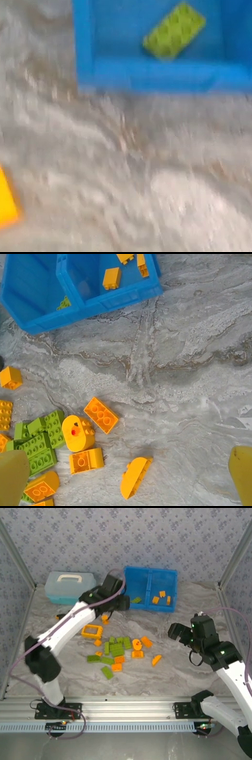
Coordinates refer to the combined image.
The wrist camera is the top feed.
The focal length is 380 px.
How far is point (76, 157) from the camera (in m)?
0.328
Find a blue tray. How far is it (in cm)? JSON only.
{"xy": [175, 76], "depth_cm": 30.8}
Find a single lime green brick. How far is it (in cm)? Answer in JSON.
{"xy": [175, 30], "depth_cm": 36.4}
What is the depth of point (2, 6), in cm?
35.2
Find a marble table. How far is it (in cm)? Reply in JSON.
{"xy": [251, 184], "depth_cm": 35.1}
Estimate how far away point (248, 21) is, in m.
0.319
